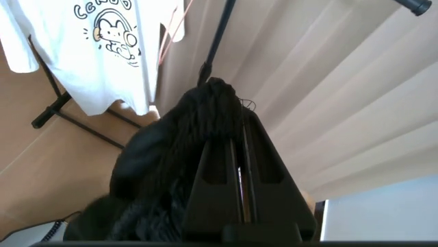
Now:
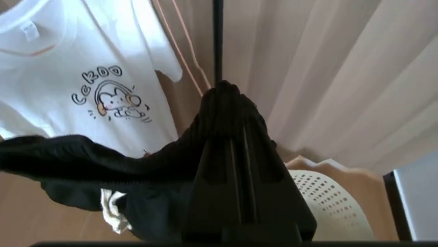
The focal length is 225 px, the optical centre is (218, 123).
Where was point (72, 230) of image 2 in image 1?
[13, 146]
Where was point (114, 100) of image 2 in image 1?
[112, 32]
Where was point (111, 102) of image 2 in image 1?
[108, 32]
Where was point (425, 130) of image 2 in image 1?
[361, 172]
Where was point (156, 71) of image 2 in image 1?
[160, 24]
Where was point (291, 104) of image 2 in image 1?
[265, 107]
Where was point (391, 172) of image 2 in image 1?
[323, 201]
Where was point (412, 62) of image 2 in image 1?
[371, 106]
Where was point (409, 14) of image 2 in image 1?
[382, 64]
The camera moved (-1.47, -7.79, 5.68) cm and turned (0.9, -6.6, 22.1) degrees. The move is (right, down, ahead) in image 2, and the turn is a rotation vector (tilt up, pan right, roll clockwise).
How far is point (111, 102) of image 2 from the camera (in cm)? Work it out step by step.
Same point in image 1: (108, 32)
Lens distortion: small
Corrected for the turn = (108, 32) rotated by (-0.9, 6.6, -22.1) degrees = (115, 81)
Shift in y = 81 − 102 = -21 px
Pixels from centre = 81 − 123 = -42 px
Depth = (focal length × move down − pixels from centre × move ahead) / shift = (225 × (-7.79) − (-42) × 5.68) / (-21) = (-1752.75 − (-238.56)) / (-21) = -1514.19 / (-21) = 72.1 cm
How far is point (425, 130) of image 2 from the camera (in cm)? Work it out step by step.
Same point in image 1: (361, 172)
Lens distortion: small
Corrected for the turn = (361, 172) rotated by (-0.9, 6.6, -22.1) degrees = (410, 112)
Shift in y = 112 − 130 = -18 px
Pixels from centre = 112 − 123 = -11 px
Depth = (focal length × move down − pixels from centre × move ahead) / shift = (225 × (-7.79) − (-11) × 5.68) / (-18) = (-1752.75 − (-62.48)) / (-18) = -1690.27 / (-18) = 93.9 cm
